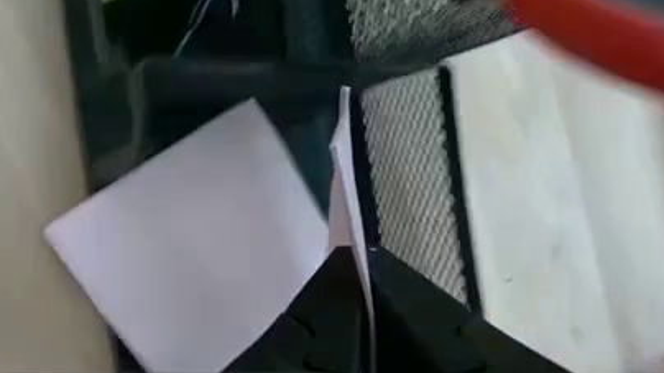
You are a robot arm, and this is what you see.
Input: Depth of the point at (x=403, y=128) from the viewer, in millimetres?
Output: Approx. 229mm
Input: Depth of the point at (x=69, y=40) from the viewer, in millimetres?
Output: Approx. 150mm
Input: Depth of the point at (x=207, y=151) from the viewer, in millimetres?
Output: Approx. 166mm
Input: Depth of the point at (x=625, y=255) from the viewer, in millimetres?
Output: Approx. 399mm
